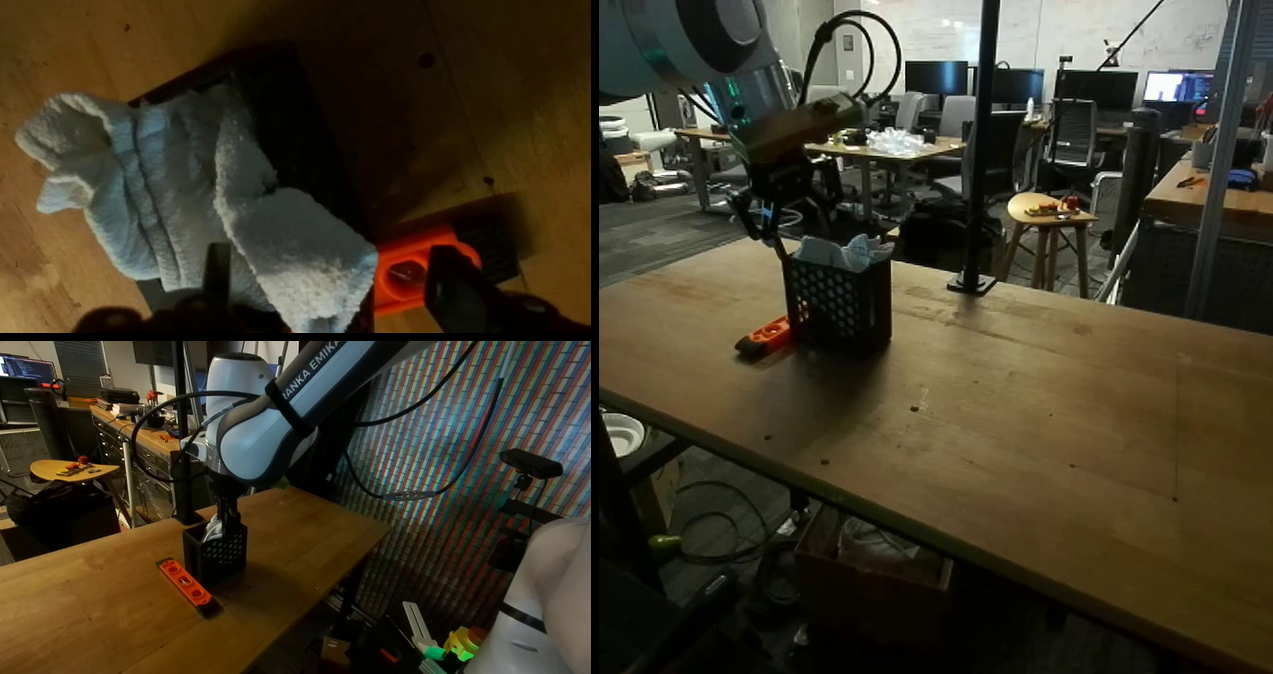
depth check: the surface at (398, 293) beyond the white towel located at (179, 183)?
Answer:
Yes
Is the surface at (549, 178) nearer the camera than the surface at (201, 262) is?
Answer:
No
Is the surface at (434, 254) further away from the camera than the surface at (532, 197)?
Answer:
No
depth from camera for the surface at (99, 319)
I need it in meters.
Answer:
~0.105 m
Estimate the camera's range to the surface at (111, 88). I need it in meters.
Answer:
~0.327 m
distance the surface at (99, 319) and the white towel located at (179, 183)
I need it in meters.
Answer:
~0.087 m
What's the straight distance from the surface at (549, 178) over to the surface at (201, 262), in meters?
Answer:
~0.209 m
